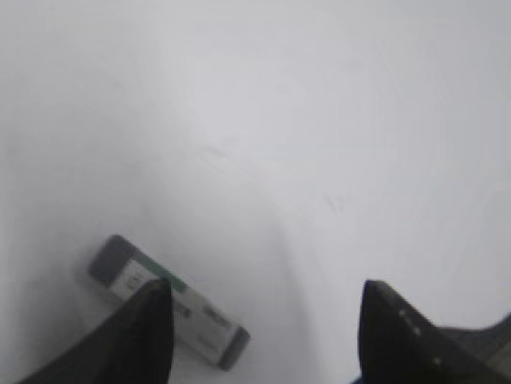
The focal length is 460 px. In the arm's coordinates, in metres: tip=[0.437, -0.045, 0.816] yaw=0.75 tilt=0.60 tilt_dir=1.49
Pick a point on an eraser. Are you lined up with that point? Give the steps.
Eraser: pixel (201, 315)
Spot straight below the gripper: (207, 295)
Error right in the image ~ -0.002 m
Error up in the image ~ -0.006 m
Image right, in the arm's axes = (cos(yaw), sin(yaw)) = (cos(0.75), sin(0.75)) = (0.732, 0.682)
Image up, in the arm's axes = (-sin(yaw), cos(yaw)) = (-0.682, 0.732)
Move = error right * image right + error up * image up = -0.002 * (0.732, 0.682) + (-0.006) * (-0.682, 0.732) = (0.003, -0.006) m
Target = tip + move = (0.437, -0.045) + (0.003, -0.006) = (0.440, -0.051) m
Length of the move = sqrt(0.003**2 + (-0.006)**2) = 0.007 m
Lined up (within 0.02 m)? 0.007 < 0.02, so yes
